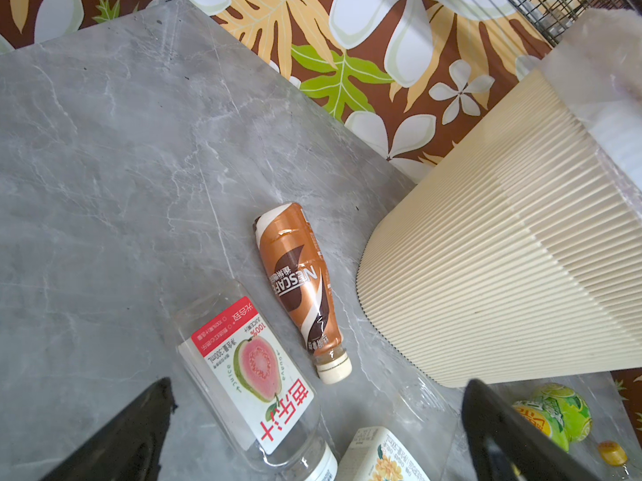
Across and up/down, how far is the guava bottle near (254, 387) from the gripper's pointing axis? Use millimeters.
43 mm to the left, then 97 mm down
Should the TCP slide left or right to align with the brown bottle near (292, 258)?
left
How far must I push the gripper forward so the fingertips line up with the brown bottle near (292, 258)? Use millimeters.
about 171 mm
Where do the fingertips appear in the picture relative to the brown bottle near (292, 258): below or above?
below
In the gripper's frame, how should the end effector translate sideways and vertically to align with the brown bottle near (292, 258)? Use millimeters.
21 mm to the left, then 56 mm down
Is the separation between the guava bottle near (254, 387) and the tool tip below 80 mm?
no
